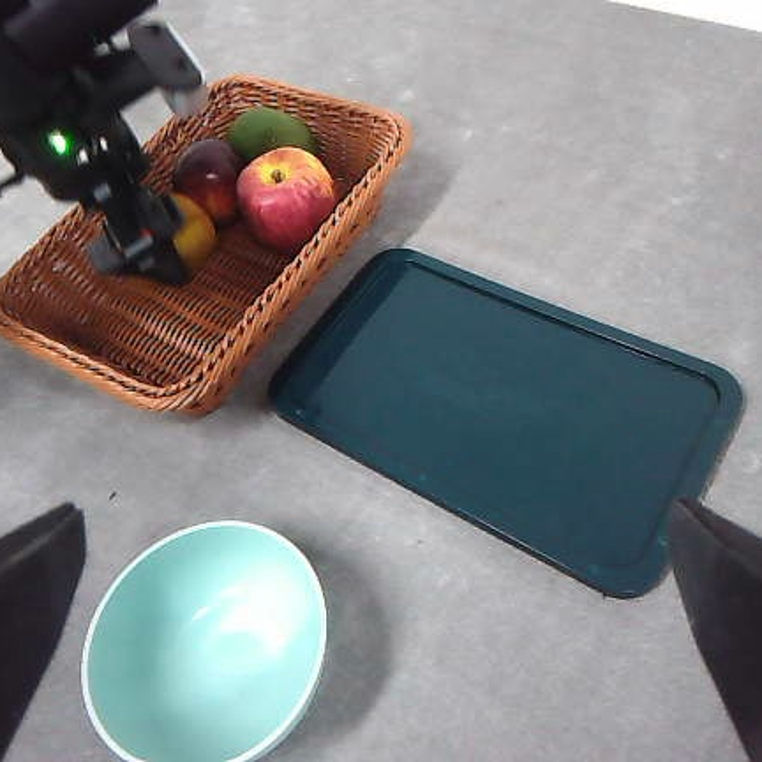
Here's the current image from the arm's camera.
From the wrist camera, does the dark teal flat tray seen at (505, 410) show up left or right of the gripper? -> right
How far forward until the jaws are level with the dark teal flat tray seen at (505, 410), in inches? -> 13.5 inches
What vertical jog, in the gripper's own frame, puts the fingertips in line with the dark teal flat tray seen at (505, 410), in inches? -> down: 5.9 inches
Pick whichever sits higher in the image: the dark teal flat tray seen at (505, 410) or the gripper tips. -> the dark teal flat tray seen at (505, 410)
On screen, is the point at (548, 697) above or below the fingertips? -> below
